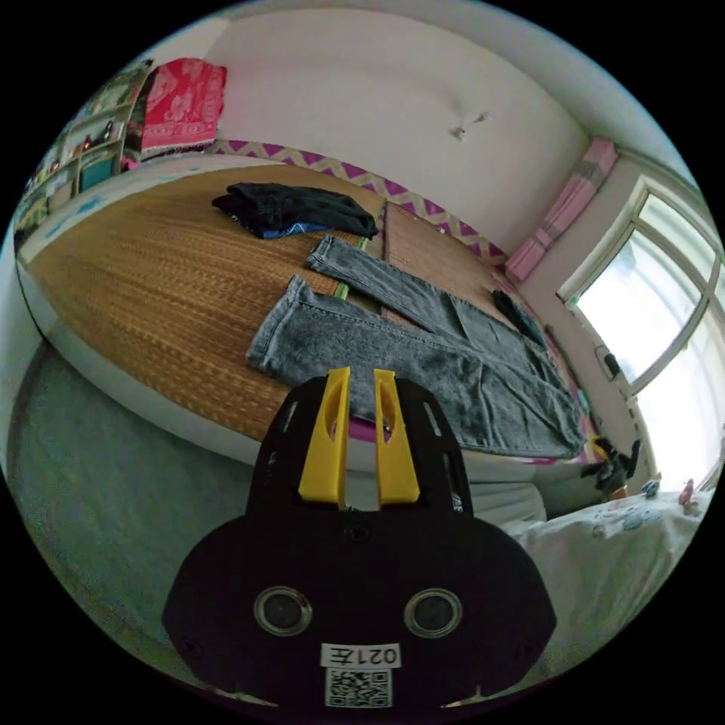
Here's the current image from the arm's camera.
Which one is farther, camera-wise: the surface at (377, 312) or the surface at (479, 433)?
surface at (377, 312)

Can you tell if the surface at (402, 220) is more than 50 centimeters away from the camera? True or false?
True

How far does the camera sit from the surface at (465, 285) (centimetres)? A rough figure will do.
78

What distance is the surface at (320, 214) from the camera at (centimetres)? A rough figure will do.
42

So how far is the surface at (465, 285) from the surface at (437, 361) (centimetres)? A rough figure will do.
59

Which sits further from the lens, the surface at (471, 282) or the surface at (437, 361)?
surface at (471, 282)

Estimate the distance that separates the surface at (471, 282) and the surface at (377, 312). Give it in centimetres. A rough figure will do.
72

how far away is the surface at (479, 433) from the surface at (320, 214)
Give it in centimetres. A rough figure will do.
57

